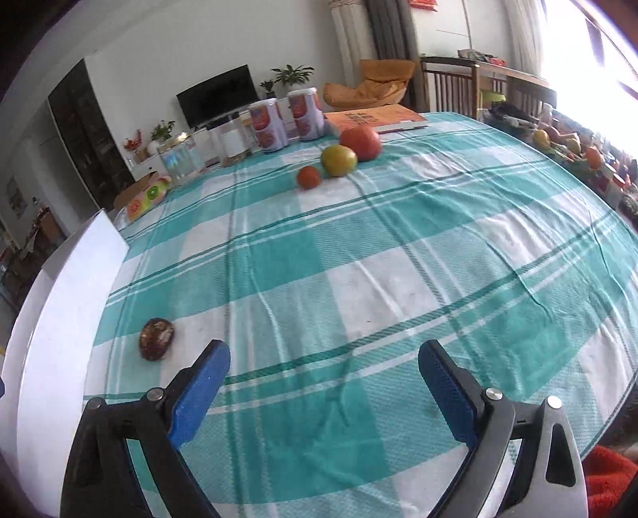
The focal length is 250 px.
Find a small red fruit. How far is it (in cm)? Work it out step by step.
Pixel: (309, 177)
Opposite edges: (296, 181), (320, 174)
Apparent size = sqrt((320 - 296)^2 + (181 - 174)^2) = 25 px
Actual size ≈ 3.3 cm
Distance = focal length * actual size / apparent size = 250 * 3.3 / 25 = 33.0 cm
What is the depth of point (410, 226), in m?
0.238
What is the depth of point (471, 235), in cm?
21.2
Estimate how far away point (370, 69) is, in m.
1.677
